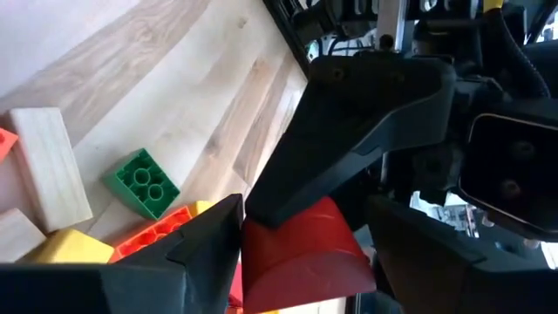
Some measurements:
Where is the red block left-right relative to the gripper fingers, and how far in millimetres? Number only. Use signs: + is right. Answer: -6
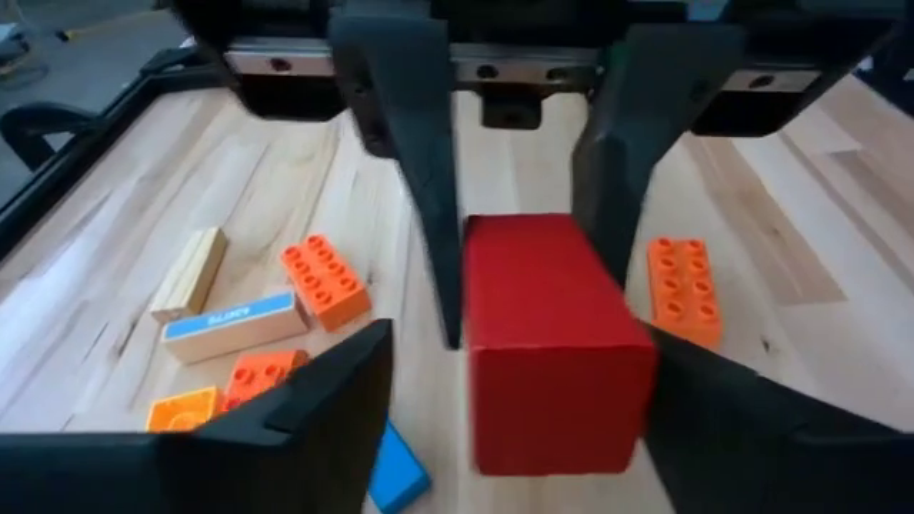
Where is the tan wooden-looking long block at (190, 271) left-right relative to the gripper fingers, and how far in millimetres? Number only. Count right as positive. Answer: -191
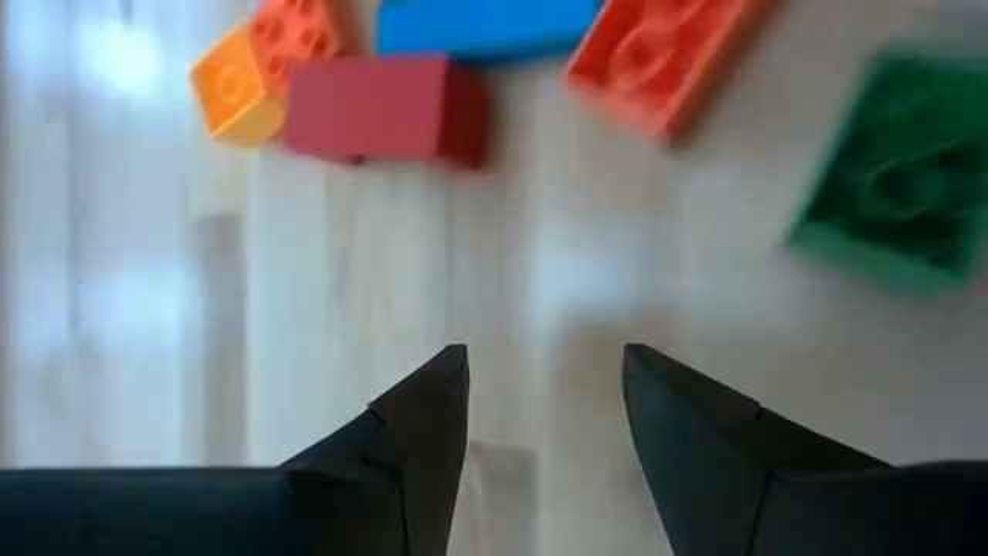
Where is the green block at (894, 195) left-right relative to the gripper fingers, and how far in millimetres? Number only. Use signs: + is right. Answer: 76
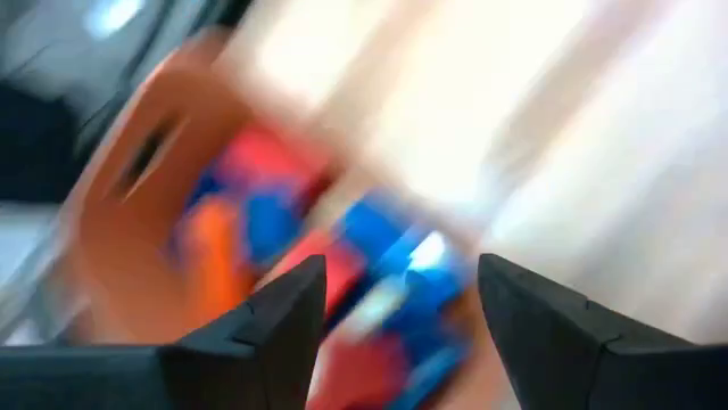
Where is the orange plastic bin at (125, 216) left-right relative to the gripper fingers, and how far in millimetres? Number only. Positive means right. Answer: -150
